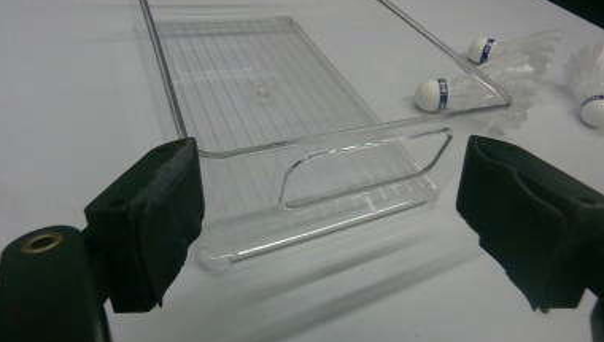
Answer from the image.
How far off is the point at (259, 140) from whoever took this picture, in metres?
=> Approximately 0.230 metres.
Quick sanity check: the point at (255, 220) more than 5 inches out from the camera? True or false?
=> true
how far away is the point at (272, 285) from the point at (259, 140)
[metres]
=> About 0.101 metres, straight-line.
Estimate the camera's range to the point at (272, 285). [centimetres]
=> The point at (272, 285) sits about 16.3 centimetres away.
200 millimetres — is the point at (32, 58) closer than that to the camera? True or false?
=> false
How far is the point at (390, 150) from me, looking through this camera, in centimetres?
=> 24.7 centimetres or so.
